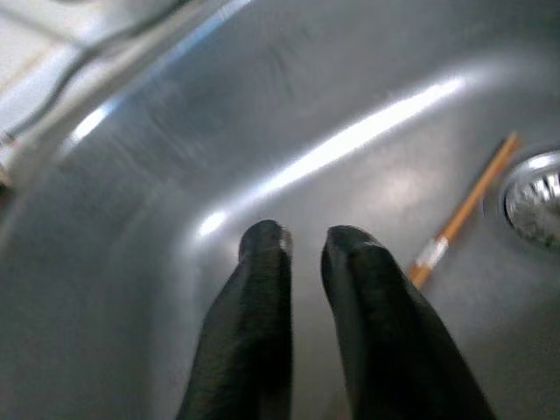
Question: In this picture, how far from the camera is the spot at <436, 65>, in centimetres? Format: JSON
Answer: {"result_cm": 33.2}

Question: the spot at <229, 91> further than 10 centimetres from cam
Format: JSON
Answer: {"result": true}

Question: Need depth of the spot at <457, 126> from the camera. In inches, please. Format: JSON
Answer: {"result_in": 13.1}

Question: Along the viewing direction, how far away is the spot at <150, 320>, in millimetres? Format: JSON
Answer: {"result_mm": 327}

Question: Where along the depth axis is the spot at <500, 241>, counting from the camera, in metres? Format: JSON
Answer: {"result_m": 0.266}

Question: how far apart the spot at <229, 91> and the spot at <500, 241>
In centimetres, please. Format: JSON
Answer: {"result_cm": 25.6}

